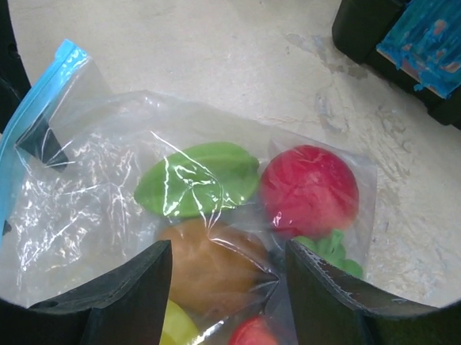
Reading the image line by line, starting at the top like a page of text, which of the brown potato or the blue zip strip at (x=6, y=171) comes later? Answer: the brown potato
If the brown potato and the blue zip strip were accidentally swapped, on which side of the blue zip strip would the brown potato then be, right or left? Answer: left
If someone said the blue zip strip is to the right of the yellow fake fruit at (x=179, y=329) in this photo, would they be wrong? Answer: yes
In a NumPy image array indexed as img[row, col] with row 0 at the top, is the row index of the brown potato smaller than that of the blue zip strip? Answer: no
